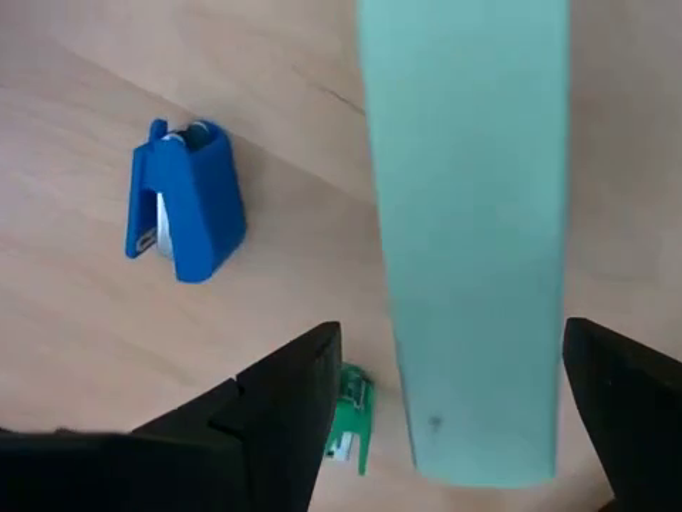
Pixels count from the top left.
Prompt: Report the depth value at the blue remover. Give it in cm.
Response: 10.7

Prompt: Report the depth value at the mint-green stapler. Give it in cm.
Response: 6.5

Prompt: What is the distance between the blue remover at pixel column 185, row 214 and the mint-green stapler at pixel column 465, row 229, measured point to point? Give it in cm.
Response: 7.3

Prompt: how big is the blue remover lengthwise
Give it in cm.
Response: 3.8

